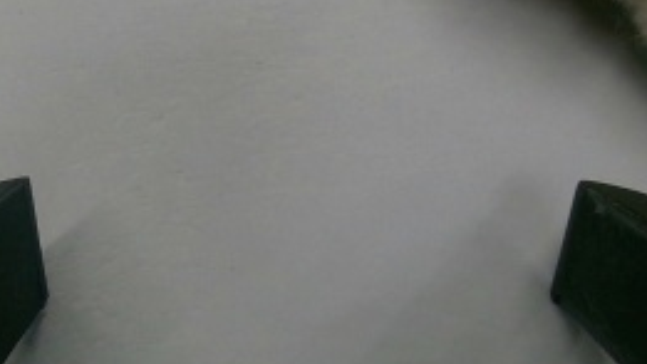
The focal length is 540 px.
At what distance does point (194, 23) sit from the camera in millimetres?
123

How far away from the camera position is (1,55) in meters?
0.114

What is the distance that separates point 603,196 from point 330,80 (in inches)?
2.36

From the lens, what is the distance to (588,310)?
0.084m

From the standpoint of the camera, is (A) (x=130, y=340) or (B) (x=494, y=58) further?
(B) (x=494, y=58)

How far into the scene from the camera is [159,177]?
0.105m

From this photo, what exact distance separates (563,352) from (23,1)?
5.35 inches

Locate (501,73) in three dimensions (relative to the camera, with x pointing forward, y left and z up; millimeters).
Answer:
(126, -39, 24)

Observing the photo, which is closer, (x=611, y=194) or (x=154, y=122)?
(x=611, y=194)

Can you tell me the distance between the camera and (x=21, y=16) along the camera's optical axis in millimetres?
119

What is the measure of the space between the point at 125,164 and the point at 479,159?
2.84 inches

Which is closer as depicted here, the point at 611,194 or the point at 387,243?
the point at 611,194

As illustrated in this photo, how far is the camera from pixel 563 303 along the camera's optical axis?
0.099 m

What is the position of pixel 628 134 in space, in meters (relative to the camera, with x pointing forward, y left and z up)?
(0.121, -0.064, 0.010)

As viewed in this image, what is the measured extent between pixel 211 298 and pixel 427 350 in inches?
1.54

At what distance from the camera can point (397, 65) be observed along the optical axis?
12.4cm

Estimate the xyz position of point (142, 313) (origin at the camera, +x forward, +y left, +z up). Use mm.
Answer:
(92, 32, -23)

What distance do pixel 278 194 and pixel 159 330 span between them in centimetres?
3.4

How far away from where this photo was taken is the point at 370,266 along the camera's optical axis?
0.331ft

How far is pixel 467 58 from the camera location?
0.415 feet

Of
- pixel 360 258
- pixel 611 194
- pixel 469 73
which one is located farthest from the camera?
pixel 469 73

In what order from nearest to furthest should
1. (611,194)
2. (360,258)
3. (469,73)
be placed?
(611,194)
(360,258)
(469,73)
